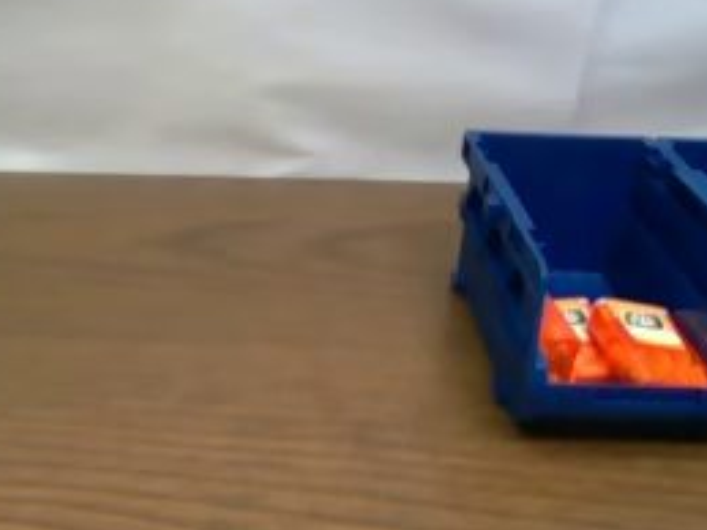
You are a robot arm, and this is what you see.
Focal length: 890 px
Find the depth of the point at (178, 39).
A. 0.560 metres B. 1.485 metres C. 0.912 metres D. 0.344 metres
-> A.
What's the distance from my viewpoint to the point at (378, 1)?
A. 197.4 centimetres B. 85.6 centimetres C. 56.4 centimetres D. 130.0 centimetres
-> C.
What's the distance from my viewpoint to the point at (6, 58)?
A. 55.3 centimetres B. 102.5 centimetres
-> A.
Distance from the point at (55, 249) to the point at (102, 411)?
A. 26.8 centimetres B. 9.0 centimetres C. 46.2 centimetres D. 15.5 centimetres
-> D.
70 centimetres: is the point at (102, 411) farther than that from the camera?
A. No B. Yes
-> A.
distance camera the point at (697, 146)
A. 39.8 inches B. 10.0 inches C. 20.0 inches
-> C.
